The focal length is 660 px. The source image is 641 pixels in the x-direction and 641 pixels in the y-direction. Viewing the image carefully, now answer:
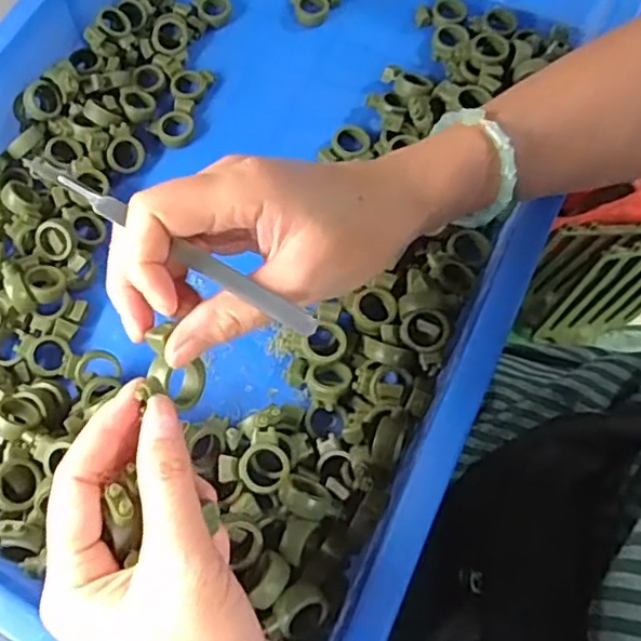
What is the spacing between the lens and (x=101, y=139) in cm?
42.8

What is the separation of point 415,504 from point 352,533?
0.039 m

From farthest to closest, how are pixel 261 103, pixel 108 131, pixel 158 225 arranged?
pixel 261 103, pixel 108 131, pixel 158 225

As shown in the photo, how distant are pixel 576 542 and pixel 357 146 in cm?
28.8

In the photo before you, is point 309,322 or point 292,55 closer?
point 309,322

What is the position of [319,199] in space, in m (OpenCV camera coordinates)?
(-0.003, -0.050, 0.267)

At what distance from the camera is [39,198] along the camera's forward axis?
418 millimetres

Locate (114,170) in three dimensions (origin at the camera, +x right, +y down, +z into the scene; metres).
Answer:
(-0.147, -0.106, 0.440)

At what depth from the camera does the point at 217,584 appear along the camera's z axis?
0.232 m

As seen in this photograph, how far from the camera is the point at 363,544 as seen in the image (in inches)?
13.68

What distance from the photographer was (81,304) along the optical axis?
1.331ft

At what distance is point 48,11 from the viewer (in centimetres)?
42.8

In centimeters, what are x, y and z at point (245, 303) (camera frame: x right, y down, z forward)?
(-3.2, -0.8, 26.1)

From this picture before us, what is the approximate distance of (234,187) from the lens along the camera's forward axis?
0.818ft

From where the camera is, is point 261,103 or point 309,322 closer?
point 309,322

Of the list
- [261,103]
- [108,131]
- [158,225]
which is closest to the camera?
[158,225]

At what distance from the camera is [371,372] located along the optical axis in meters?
0.389

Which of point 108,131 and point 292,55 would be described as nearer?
point 108,131

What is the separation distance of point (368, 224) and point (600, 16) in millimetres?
358

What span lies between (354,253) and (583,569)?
25.6cm

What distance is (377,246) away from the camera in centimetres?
29.1

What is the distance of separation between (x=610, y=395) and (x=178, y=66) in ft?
1.382

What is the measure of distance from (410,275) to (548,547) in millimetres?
184
